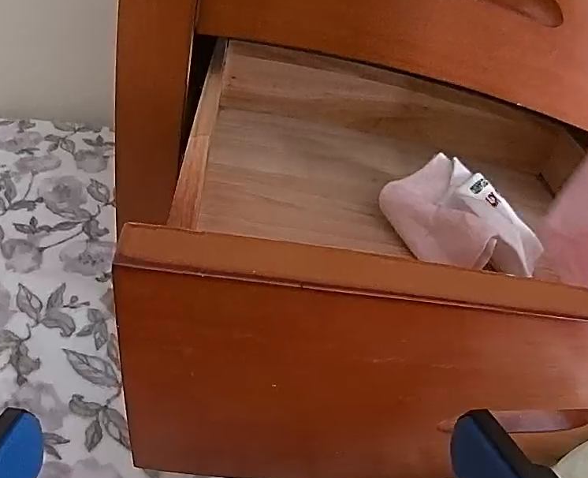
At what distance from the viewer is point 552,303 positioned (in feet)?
0.508

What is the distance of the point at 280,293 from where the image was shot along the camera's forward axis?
0.455 feet

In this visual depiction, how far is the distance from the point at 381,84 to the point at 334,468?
1.067 ft

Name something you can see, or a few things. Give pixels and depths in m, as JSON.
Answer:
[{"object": "white folded garment", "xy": [459, 212], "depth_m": 0.279}]

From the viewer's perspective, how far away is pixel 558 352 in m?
0.168

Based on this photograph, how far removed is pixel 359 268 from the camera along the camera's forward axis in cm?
14.4

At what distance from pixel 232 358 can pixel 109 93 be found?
634mm

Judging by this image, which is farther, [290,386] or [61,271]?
[61,271]

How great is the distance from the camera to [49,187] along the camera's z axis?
21.68 inches

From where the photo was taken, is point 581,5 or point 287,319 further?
point 581,5

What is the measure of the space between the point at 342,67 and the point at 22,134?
0.503m

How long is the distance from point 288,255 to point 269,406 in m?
0.070

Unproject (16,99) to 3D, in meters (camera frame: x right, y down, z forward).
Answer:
(-0.437, -0.233, 0.662)

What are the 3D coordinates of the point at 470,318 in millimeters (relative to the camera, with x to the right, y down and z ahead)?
(59, 25, 150)

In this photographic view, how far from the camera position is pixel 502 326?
15.4 cm

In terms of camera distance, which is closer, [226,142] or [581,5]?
[581,5]

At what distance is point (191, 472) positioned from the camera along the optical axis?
0.724 ft

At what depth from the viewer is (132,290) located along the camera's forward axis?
5.29 inches
